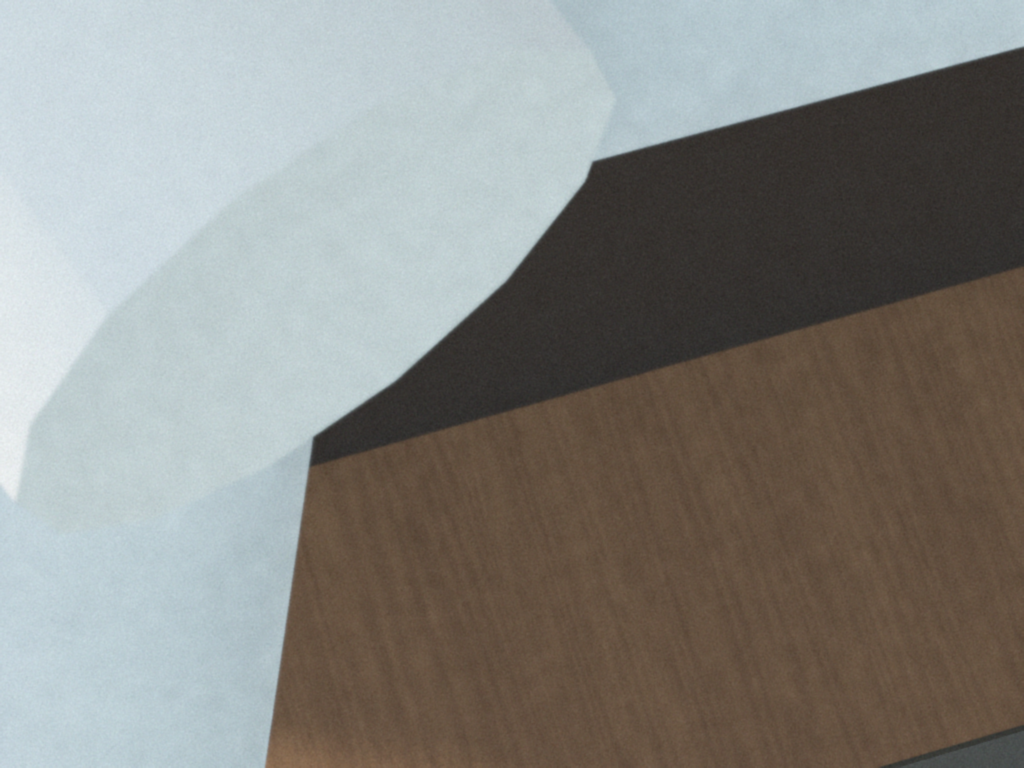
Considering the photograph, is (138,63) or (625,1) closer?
(138,63)

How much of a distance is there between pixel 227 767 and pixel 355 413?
1.114 metres

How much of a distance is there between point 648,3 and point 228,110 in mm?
85

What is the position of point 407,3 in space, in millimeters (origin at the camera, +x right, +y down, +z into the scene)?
(-10, -38, 430)

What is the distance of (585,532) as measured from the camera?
1.770 meters

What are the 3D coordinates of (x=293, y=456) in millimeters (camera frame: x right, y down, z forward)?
(-27, 9, 544)

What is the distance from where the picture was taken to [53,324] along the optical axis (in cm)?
42.6

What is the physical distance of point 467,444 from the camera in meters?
1.783

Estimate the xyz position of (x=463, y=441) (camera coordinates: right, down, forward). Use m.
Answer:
(-0.020, 0.024, 1.784)

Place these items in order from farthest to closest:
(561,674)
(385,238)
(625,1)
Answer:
1. (561,674)
2. (625,1)
3. (385,238)

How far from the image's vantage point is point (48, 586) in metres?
0.538

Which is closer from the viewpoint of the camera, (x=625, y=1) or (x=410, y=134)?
(x=410, y=134)

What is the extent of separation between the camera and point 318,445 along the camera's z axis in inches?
69.25

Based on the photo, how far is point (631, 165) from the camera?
1590 mm

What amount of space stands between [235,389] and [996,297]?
136.9 cm

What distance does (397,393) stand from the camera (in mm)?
1732

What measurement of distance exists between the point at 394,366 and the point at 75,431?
2.21 inches

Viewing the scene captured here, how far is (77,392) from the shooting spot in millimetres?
433

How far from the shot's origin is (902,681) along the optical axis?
1.748 metres

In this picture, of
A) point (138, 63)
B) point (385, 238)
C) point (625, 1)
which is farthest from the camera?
point (625, 1)

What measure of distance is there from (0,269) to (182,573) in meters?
0.117

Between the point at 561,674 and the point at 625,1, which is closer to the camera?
the point at 625,1

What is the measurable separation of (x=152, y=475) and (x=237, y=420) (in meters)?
0.011
